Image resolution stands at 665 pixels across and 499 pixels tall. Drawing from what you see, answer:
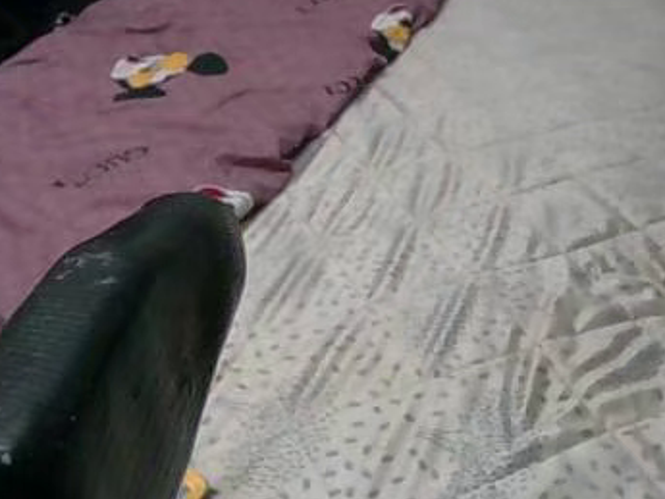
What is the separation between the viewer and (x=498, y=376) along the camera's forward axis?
1.929 feet

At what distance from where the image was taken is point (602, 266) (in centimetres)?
68.1

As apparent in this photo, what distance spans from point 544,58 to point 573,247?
399 millimetres

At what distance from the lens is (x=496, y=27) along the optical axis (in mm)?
1087

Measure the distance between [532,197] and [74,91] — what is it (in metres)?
0.532

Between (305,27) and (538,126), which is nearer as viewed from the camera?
(538,126)

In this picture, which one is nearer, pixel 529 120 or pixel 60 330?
pixel 60 330

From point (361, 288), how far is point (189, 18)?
1.814ft

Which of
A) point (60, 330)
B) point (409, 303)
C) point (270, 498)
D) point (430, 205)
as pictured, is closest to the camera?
point (60, 330)

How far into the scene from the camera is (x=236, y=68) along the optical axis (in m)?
0.951

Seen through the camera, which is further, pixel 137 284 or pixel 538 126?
pixel 538 126

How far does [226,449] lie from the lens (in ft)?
1.812

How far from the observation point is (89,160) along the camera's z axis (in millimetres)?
807

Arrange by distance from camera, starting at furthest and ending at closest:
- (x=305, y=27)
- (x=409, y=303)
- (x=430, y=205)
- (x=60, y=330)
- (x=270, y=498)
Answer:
(x=305, y=27), (x=430, y=205), (x=409, y=303), (x=270, y=498), (x=60, y=330)

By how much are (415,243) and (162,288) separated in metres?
0.642

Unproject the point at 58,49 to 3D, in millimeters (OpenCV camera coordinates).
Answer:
(-336, -250, 1006)

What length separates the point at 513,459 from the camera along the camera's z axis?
1.740ft

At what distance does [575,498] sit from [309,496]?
0.563 feet

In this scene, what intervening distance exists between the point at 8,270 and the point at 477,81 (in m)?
0.571

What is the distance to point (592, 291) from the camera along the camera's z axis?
65.7 centimetres

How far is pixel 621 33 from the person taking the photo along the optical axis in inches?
42.26

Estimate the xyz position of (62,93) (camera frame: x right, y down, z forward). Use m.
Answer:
(-0.302, -0.178, 0.922)

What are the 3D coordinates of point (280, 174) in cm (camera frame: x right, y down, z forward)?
(-5.1, -7.6, 79.8)
